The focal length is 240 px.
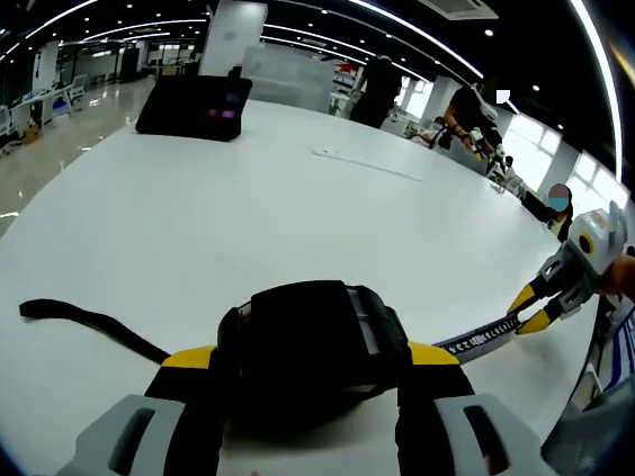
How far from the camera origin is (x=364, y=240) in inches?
10.82

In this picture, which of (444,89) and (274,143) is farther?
(444,89)

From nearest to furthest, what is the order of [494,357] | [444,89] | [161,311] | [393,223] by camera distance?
[161,311] < [494,357] < [393,223] < [444,89]

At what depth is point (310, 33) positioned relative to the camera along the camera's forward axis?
14.333ft

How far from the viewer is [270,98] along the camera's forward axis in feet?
3.128

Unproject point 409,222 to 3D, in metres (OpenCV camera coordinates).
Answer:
(0.141, -0.024, 0.348)

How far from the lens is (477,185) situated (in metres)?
0.880

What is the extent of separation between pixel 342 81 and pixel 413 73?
6.729 feet

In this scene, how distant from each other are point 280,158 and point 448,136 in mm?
1362

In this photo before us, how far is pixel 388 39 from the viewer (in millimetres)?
3908

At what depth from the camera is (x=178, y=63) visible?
3.452 meters

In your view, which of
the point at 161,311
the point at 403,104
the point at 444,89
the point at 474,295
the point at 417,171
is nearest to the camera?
the point at 161,311

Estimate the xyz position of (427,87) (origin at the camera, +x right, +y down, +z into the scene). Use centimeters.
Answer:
(296.6, -407.2, 500.2)

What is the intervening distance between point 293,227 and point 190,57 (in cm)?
564.8

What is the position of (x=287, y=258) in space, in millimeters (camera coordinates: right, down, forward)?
(-27, 19, 218)

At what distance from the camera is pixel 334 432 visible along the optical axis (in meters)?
0.109

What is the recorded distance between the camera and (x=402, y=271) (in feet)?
0.815

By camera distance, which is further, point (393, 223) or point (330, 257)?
point (393, 223)

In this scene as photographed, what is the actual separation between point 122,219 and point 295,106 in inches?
40.92

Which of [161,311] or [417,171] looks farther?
[417,171]

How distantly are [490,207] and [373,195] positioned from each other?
1.832 feet

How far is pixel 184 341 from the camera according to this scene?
0.421 ft

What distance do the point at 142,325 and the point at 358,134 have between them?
32.78 inches
